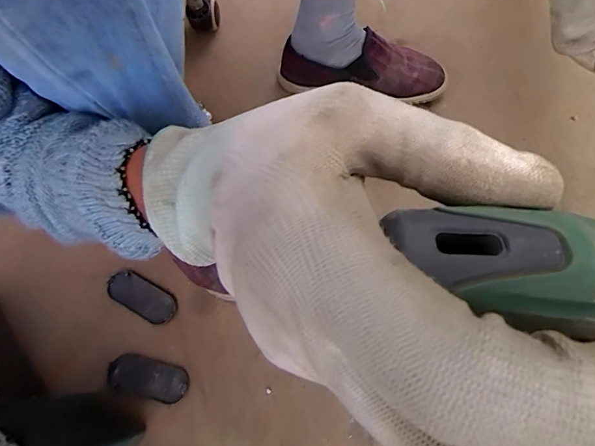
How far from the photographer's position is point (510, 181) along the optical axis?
3.43 inches

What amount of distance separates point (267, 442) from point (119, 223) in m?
0.314

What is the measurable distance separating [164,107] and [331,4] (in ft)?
1.073

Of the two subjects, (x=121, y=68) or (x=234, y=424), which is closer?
(x=121, y=68)

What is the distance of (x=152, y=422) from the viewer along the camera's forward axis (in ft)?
1.256

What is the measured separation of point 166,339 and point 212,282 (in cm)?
8.5

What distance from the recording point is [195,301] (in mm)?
434

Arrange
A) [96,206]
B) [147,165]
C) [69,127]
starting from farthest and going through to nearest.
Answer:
[69,127], [96,206], [147,165]

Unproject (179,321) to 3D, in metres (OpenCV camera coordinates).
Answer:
(-0.136, 0.113, 0.428)

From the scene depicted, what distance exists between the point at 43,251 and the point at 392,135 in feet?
1.758

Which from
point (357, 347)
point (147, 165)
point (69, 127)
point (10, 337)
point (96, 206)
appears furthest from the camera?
point (10, 337)

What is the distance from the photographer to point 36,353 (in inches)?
15.40

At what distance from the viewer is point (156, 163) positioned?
0.135 metres

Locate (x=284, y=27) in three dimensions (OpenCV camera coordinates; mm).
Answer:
(-21, -320, 606)

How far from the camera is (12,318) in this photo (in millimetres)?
417

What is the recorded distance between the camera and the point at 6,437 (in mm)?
247

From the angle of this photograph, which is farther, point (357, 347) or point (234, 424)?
point (234, 424)

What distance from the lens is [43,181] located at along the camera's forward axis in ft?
0.629

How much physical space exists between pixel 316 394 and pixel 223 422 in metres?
0.102

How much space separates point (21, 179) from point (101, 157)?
7.1cm

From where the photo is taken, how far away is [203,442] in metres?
0.384

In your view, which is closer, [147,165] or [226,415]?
[147,165]

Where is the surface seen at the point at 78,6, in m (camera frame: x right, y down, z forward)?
(-0.087, -0.086, 0.146)
